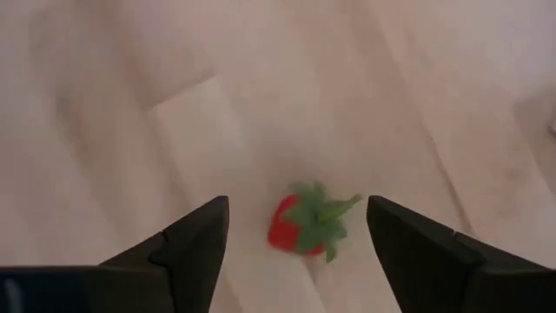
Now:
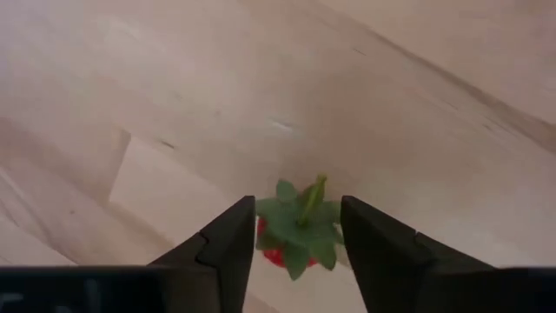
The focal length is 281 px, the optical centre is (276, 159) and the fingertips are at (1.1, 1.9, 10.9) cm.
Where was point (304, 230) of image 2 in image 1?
[320, 226]
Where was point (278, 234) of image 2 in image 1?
[297, 220]
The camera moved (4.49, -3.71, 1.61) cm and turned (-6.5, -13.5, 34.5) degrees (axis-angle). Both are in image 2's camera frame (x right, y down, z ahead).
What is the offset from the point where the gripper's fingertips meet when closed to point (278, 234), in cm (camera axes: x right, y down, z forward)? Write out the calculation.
Match in image 1: (297, 220)
Lens distortion: small
Corrected for the turn = (297, 220) rotated by (6.5, 13.5, -34.5) degrees = (385, 148)
Parallax in x = 385 - 278 = 107 px
Pixels from centre = 385 - 276 = 109 px
Depth = (focal length * move right - pixels from centre * move ahead) / parallax = (281 * 4.49 - 109 * 1.61) / 107 = (1261.69 - 175.49) / 107 = 1086.2 / 107 = 10.2 cm
Right of the camera = (x - centre x) * depth / focal length = (278 - 276) * 10.2 / 281 = 0.1 cm
Down from the camera = (y - centre y) * depth / focal length = (234 - 159) * 10.2 / 281 = 2.7 cm
Offset = (right, down, depth) - fingertips = (0.1, 2.7, 10.2) - (1.1, 1.9, 10.9) = (-1.0, 0.8, -0.7) cm
Between the fingers? yes
